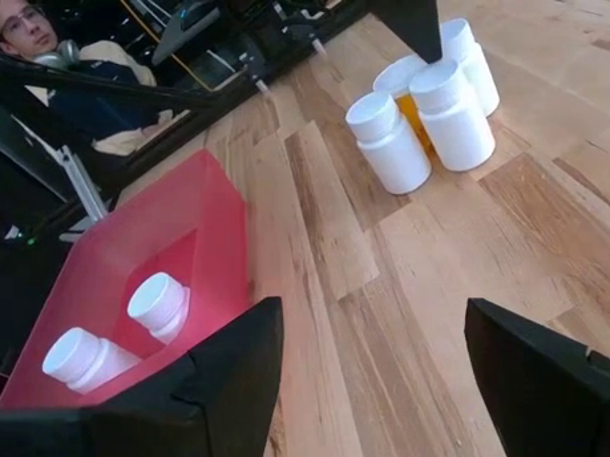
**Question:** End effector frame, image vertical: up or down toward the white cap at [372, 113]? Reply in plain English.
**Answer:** Needs to go up.

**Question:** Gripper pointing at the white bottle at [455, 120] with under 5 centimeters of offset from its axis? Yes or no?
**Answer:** No

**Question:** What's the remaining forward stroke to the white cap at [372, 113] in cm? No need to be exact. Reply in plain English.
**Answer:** Looks like 21 centimeters.

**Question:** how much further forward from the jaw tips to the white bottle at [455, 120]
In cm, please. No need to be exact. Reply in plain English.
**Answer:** Around 20 centimeters forward.

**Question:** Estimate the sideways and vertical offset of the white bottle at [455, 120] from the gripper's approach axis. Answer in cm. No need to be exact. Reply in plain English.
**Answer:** Shift 6 centimeters right and 3 centimeters up.

